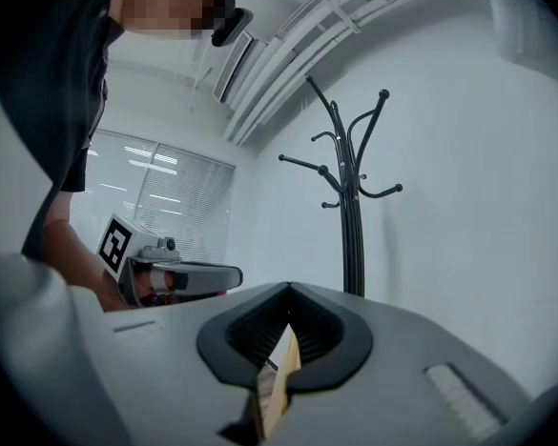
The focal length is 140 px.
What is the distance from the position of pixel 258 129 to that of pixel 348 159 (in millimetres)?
2461

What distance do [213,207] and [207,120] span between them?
4.317 feet

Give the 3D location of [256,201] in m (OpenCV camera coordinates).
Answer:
(-0.306, -0.284, 1.890)

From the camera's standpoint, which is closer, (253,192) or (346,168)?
(346,168)

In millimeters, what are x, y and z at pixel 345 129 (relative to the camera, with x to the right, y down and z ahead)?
(467, -664, 833)

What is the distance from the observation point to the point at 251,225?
1.90 metres

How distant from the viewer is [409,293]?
0.45 m

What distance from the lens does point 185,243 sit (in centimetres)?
151.3

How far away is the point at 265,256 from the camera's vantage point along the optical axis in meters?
1.48

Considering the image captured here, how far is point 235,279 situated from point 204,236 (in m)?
1.69

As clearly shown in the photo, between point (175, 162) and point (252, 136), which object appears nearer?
point (175, 162)

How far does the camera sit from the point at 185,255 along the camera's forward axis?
1.49 meters

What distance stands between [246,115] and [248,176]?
0.85 m

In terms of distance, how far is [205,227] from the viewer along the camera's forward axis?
1667 mm

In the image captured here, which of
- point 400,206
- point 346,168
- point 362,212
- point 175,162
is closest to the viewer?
point 346,168

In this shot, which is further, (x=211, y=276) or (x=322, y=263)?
(x=322, y=263)

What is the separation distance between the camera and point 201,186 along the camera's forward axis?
1681mm

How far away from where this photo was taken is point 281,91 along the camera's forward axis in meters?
1.15

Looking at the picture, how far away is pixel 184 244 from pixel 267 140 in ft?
5.87

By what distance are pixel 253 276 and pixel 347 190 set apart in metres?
1.59

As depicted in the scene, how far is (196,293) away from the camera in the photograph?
0.489 ft

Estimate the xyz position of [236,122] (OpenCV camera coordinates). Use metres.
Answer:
(-0.582, -1.301, 1.599)

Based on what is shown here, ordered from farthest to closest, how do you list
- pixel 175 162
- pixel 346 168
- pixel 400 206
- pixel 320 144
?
pixel 175 162
pixel 320 144
pixel 400 206
pixel 346 168
